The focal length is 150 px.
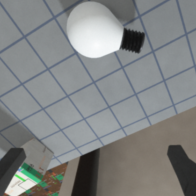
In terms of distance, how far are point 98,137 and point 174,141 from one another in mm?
477

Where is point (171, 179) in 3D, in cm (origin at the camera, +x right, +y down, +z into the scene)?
(25.5, 28.6, 48.4)

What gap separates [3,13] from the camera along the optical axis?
210 millimetres

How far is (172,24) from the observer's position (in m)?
0.195

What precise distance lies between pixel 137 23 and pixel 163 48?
50 mm

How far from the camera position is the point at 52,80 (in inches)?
9.50

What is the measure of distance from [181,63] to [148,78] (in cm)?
5.3

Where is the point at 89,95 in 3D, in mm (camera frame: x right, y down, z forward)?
(-12, -4, 247)

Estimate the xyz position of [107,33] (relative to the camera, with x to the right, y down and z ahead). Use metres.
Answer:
(0.011, -0.068, 0.158)

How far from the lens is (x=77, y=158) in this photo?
0.891 meters

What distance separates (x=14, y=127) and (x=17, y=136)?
0.019 m

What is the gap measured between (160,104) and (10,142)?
28.6 centimetres

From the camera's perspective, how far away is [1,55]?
0.760ft

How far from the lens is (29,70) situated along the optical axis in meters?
0.238

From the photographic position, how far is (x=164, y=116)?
0.253 metres

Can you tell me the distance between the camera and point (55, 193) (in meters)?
1.483

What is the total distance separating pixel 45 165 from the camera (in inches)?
10.73
